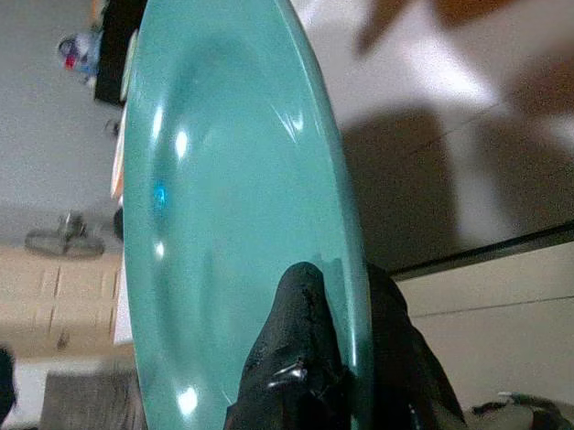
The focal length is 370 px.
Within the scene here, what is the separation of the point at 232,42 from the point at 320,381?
10.7 centimetres

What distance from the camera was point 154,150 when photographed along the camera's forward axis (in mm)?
205

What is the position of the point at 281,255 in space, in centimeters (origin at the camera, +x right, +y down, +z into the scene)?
(-0.2, 1.3, 12.2)

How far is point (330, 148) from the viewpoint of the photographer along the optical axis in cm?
6.6

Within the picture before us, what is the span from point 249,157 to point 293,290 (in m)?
0.067

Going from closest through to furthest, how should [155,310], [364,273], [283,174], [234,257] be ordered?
[364,273] → [283,174] → [234,257] → [155,310]

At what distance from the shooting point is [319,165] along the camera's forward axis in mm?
70

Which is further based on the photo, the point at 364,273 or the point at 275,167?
the point at 275,167

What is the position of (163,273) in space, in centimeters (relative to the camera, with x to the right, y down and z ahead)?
(-7.2, 3.4, 21.6)

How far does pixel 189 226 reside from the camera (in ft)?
0.624

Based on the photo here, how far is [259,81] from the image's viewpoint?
0.378 ft

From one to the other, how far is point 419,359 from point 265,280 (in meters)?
0.073

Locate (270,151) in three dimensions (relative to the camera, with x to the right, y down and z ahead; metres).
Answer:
(-0.005, -0.020, 0.120)

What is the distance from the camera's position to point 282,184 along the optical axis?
11.6 centimetres

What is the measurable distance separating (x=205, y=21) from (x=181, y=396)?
17.5 centimetres

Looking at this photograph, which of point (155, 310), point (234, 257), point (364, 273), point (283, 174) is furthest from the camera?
point (155, 310)

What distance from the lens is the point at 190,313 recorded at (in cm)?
19.6

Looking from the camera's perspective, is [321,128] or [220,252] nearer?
[321,128]

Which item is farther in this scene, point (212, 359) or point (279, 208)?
point (212, 359)

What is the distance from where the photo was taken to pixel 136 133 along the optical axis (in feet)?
0.684

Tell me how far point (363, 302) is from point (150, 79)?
0.168 metres

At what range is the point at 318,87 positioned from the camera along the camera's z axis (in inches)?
2.72

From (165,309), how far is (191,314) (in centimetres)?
2.8
